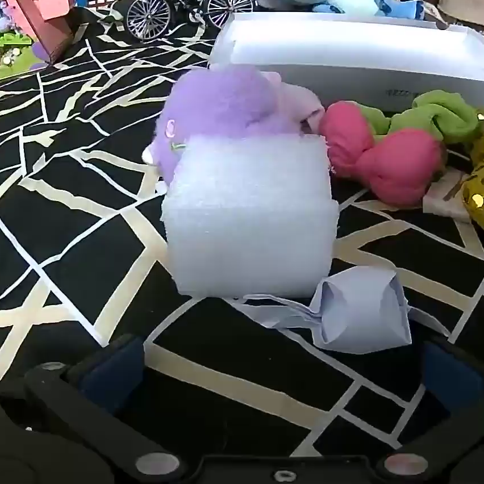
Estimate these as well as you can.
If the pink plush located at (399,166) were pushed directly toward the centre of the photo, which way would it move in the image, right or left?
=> Left.
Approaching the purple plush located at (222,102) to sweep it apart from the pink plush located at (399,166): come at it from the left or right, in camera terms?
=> Right.
